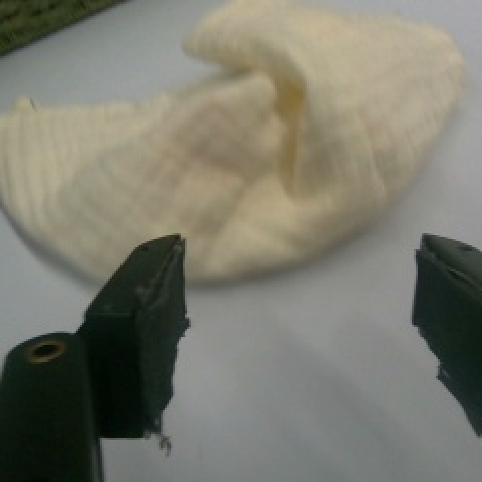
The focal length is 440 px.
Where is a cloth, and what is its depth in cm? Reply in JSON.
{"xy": [256, 163], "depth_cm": 17.7}
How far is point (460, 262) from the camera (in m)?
0.086
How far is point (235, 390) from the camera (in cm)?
15.2
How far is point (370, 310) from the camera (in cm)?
16.6
